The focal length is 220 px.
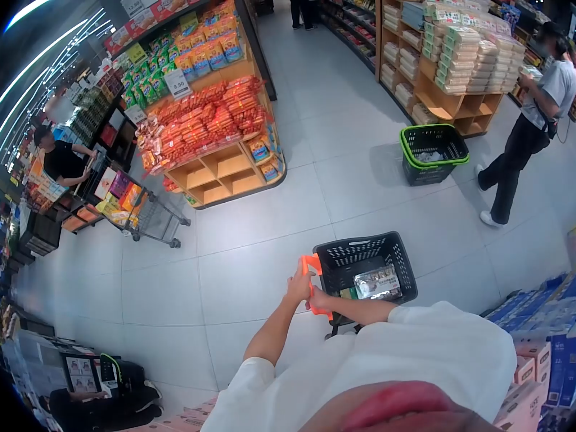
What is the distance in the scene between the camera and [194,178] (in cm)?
160.5

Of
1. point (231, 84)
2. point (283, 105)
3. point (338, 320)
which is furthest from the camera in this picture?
point (283, 105)

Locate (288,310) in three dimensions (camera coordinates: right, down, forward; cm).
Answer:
(-0.2, 26.1, 57.5)

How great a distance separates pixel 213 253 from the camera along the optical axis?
5.902 feet

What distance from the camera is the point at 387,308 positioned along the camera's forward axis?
0.48 m

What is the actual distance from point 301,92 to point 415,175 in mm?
1612

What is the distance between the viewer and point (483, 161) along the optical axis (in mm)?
1441

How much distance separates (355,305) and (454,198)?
5.036ft

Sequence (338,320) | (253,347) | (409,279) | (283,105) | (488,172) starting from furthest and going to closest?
(283,105)
(488,172)
(409,279)
(338,320)
(253,347)

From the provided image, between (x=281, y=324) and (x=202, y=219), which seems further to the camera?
(x=202, y=219)

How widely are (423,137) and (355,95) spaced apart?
1053 mm

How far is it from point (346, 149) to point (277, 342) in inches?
70.67

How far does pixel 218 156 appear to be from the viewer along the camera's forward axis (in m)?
1.71

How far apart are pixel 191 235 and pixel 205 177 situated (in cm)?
62.8

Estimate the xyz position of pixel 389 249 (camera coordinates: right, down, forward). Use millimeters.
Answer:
(592, 202, 1213)

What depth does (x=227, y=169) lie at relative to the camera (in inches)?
64.74

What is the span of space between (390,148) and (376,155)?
17.3 centimetres

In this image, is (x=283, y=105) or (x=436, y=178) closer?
(x=436, y=178)

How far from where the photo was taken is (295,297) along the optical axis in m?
0.63

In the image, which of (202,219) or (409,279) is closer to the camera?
(409,279)

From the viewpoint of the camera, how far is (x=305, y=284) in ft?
2.24

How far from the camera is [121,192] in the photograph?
1.51 m

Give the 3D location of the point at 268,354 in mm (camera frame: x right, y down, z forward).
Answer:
(-48, 314, 432)
